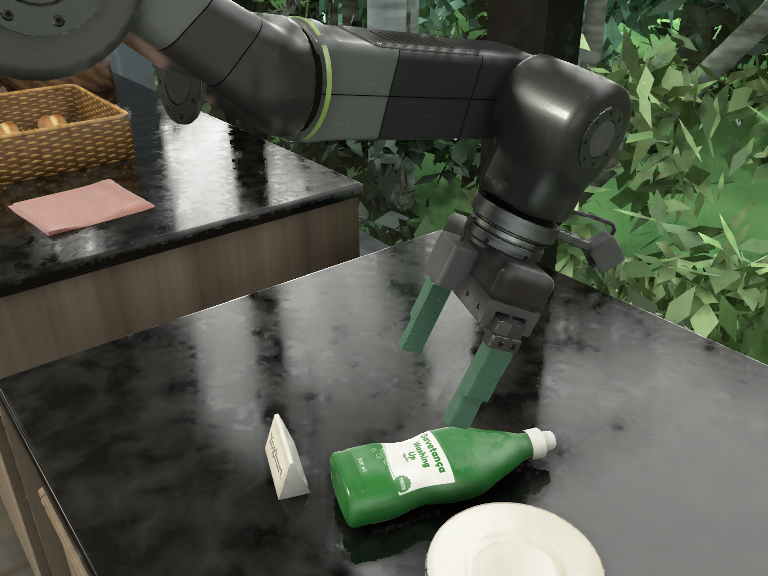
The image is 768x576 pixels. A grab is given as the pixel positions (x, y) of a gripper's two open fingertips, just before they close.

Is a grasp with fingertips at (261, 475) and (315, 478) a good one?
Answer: Yes

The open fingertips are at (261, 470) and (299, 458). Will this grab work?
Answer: Yes

